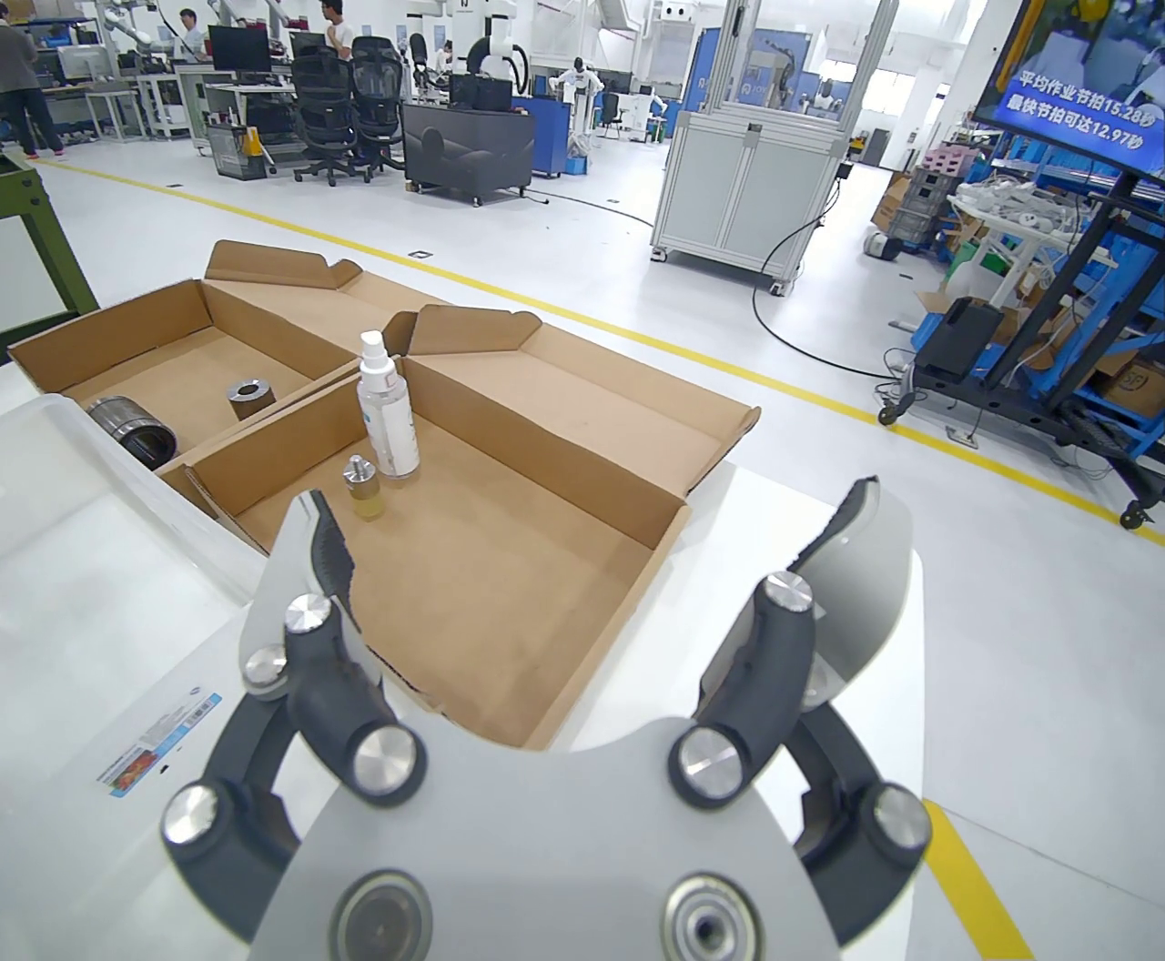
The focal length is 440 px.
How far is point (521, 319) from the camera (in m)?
0.59
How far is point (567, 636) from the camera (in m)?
0.32
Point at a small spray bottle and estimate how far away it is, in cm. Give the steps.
Pixel: (382, 391)
Edge pixels: (362, 409), (409, 399)
Span in the image = √((409 - 362)² + (409 - 399)²) = 48 px
Real span ≈ 3.8 cm
Depth = focal length × real span / span in the image = 440 × 3.8 / 48 = 34.8 cm
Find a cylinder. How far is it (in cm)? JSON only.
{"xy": [127, 421], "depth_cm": 36.0}
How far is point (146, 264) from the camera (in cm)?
213.7
